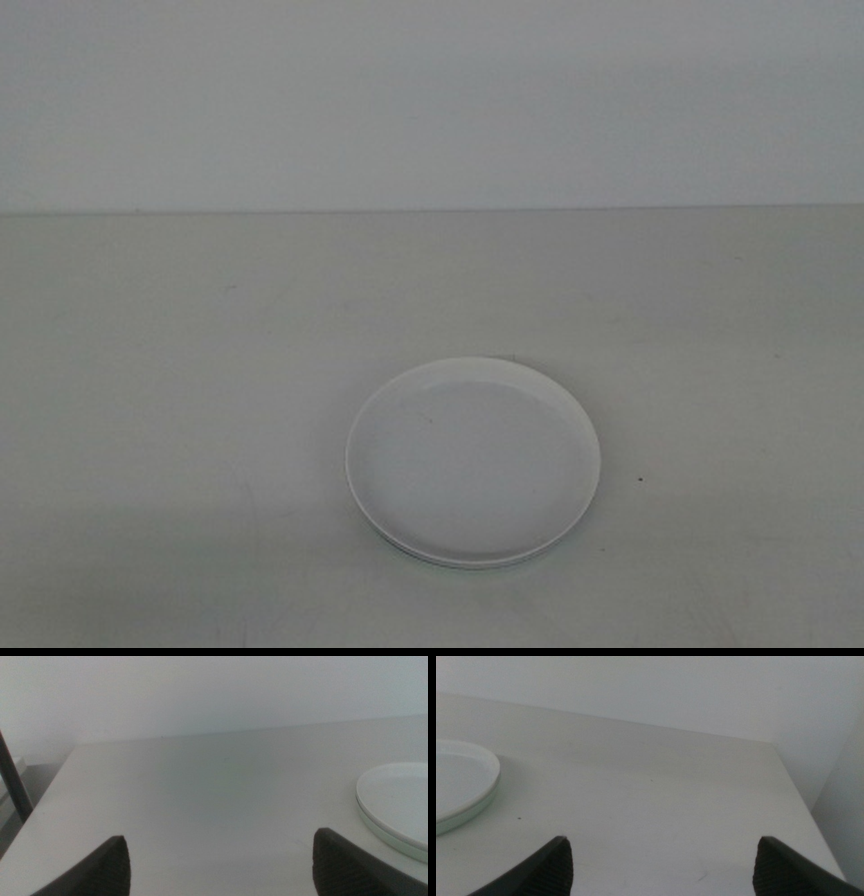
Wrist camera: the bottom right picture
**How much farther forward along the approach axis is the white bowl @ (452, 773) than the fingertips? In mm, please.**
Around 261 millimeters

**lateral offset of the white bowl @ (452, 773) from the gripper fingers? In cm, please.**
25.9 centimeters to the left

